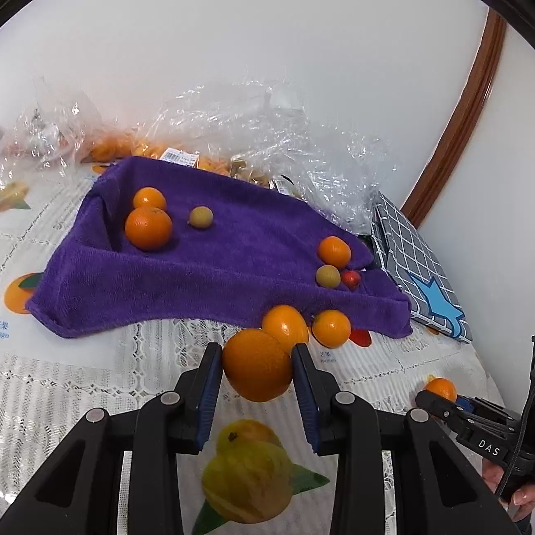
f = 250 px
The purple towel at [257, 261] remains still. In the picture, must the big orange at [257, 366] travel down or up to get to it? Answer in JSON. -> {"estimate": "up"}
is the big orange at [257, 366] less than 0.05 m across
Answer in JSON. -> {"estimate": true}
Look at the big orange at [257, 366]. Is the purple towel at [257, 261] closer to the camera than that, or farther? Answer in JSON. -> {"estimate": "farther"}
